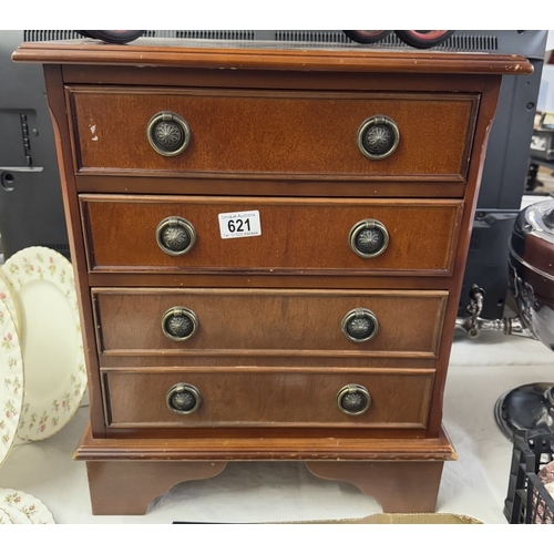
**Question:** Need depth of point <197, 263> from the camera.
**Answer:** 0.905 meters.

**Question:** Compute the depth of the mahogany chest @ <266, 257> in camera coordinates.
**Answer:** 0.905 meters.

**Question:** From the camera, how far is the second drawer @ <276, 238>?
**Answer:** 0.897 meters.

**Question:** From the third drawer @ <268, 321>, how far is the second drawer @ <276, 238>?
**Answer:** 0.097 meters.

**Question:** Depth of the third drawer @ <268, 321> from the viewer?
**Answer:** 0.935 meters.

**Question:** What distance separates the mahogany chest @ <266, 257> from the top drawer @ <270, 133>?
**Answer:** 0.132 meters.

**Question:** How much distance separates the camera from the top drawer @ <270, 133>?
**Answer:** 0.857 meters.

